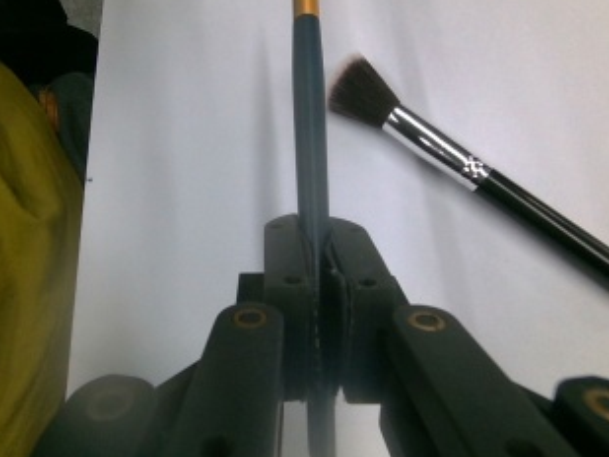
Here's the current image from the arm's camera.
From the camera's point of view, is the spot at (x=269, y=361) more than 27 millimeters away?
Yes.

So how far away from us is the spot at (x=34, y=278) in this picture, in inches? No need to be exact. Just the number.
10

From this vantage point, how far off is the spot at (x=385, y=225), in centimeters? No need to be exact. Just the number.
18

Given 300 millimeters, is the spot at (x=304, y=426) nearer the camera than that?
Yes.

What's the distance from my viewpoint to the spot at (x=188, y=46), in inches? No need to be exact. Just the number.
8

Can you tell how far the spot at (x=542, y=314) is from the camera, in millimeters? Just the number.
170

